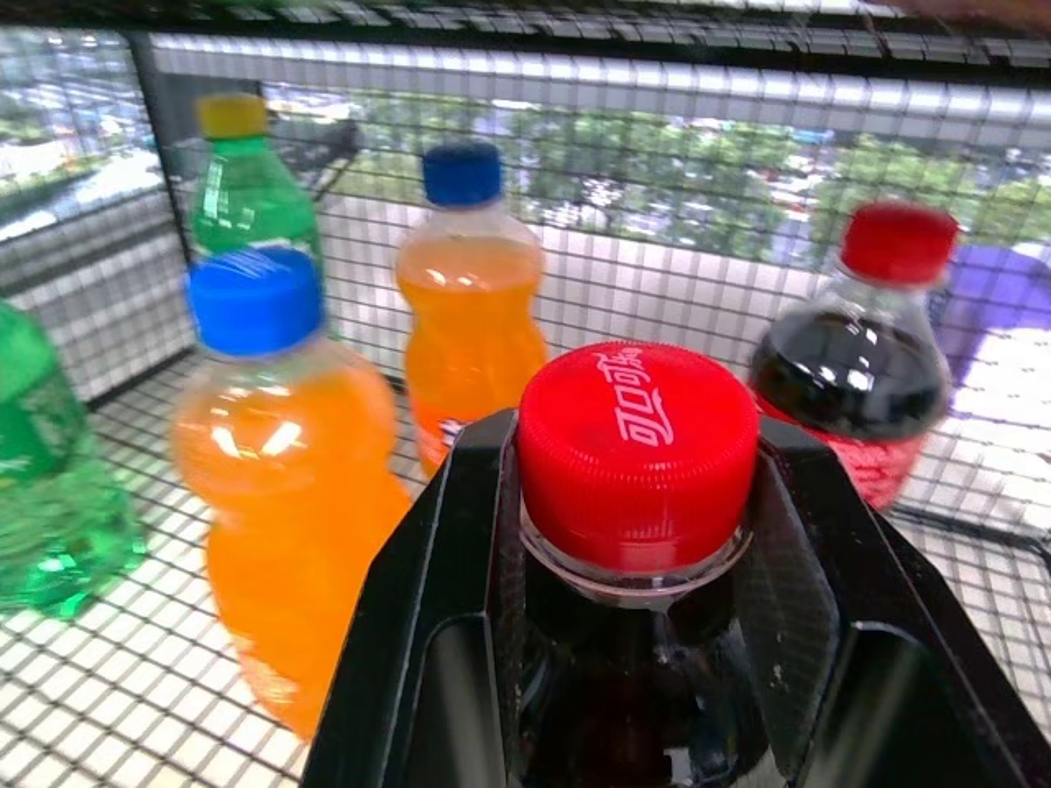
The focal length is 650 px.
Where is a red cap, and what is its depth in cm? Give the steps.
Position in the image: (641, 453)
Edges: (519, 459), (754, 459)
Apparent size = 754 - 519 = 235 px
True size ≈ 2.7 cm
Distance = focal length · true size / apparent size = 650 · 2.7 / 235 = 7.5 cm
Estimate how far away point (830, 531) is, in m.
0.066
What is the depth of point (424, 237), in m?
0.244
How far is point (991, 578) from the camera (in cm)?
28.3
